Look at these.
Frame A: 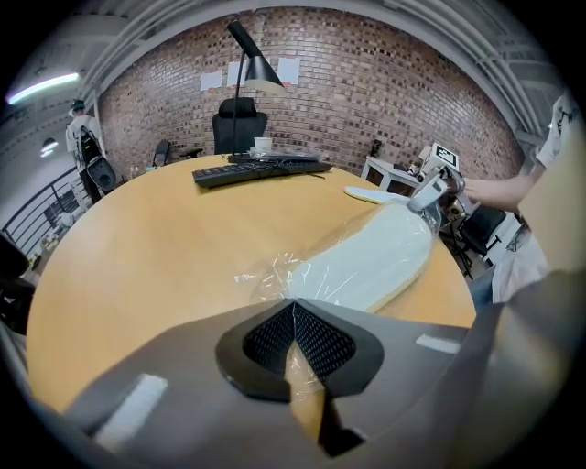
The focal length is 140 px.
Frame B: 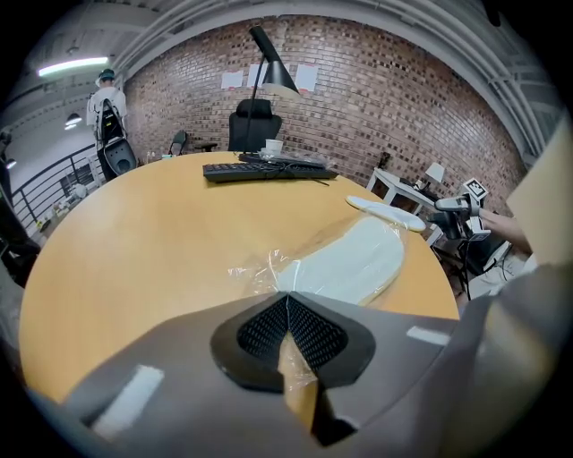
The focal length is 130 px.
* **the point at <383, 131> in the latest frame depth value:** 108 cm.
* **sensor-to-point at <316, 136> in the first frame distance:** 131 cm.
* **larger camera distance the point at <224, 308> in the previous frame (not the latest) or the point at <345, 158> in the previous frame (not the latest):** The point at <345, 158> in the previous frame (not the latest).
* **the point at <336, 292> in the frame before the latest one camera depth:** 13 cm.
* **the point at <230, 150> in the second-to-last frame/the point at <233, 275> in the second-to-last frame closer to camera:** The point at <233, 275> in the second-to-last frame.
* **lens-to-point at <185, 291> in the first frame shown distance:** 11 cm.
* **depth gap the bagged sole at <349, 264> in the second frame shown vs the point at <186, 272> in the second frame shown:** 3 cm.
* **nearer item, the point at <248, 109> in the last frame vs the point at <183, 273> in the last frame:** The point at <183, 273> in the last frame.
